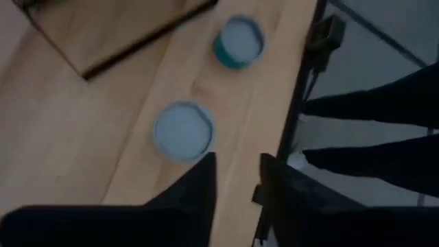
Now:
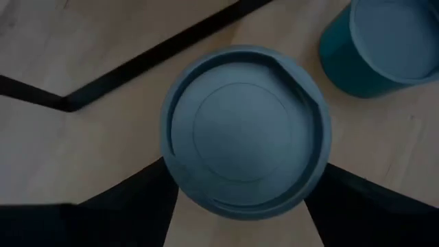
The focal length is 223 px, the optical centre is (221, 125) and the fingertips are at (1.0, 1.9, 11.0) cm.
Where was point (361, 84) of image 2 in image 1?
[231, 63]
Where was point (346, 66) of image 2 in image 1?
[224, 55]
